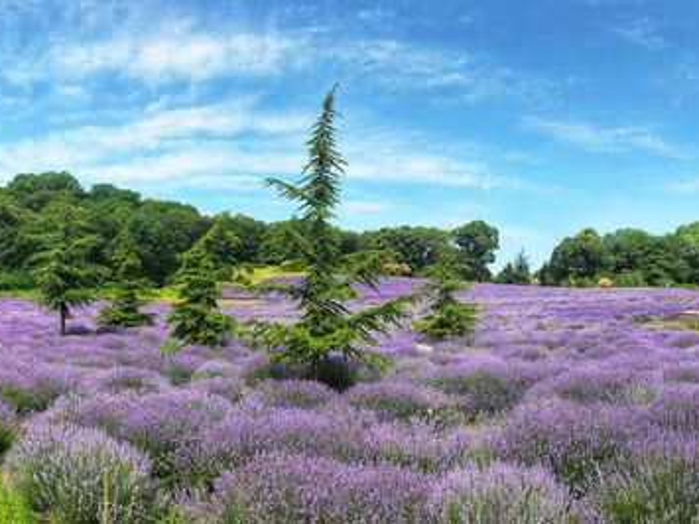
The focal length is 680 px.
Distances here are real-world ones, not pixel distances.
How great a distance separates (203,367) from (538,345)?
8.10 metres

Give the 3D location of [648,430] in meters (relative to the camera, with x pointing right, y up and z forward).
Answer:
(2.54, -1.44, 6.14)

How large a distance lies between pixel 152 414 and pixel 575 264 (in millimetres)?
78871

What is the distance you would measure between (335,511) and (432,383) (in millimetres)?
6839

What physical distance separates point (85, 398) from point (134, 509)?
3.92m

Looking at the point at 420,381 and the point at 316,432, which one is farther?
the point at 420,381

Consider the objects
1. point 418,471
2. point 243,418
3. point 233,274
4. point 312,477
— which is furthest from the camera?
point 233,274

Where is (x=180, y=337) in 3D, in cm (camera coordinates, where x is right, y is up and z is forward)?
(-391, -175, 1536)

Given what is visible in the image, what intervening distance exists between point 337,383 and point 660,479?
6478 mm

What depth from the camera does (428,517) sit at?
426 centimetres

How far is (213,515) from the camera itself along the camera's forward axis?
14.1ft

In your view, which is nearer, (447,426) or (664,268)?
(447,426)

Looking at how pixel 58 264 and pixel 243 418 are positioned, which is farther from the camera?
pixel 58 264

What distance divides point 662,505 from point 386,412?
179 inches

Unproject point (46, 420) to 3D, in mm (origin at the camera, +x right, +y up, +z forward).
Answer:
(-3404, -1783, 7335)

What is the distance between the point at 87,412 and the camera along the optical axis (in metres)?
7.03

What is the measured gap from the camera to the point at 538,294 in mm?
45547

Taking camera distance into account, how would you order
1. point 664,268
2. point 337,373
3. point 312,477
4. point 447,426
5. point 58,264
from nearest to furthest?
point 312,477 < point 447,426 < point 337,373 < point 58,264 < point 664,268

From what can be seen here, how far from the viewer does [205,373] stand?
37.2 feet

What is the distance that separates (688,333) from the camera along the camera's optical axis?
62.4 feet

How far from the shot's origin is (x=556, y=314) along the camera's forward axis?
2802 cm

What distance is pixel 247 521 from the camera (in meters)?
4.11

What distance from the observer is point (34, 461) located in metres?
5.29
